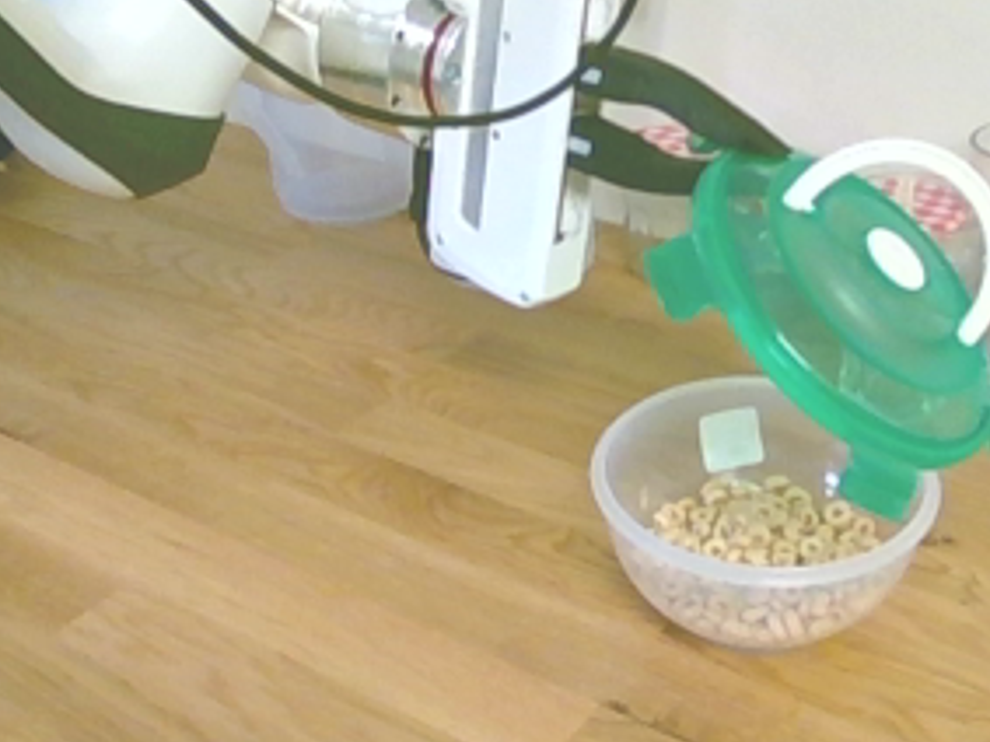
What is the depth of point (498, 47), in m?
0.612
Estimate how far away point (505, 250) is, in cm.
64.3
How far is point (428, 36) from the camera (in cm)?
62.3
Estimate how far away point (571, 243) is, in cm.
64.9
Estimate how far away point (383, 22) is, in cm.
61.7
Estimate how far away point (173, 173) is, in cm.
59.7
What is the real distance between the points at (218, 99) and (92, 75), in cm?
6.5
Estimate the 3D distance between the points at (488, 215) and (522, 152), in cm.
3.9
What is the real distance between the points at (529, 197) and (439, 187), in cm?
5.5
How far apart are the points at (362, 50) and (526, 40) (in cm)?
8.0
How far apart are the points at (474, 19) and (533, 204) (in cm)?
8.7
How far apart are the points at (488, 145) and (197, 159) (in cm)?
12.9
